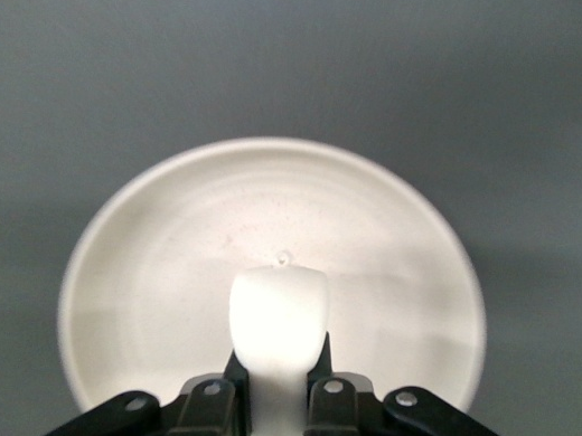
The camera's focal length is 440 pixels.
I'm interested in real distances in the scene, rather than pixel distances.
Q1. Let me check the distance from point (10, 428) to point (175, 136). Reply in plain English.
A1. Just about 20.3 centimetres.

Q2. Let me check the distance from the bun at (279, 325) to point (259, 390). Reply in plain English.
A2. Just about 2.0 centimetres.

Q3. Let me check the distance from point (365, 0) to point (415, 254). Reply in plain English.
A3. Just about 12.0 centimetres.

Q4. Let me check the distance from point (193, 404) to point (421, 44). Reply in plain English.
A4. Just about 17.2 centimetres.

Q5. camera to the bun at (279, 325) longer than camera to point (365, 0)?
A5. Nope.

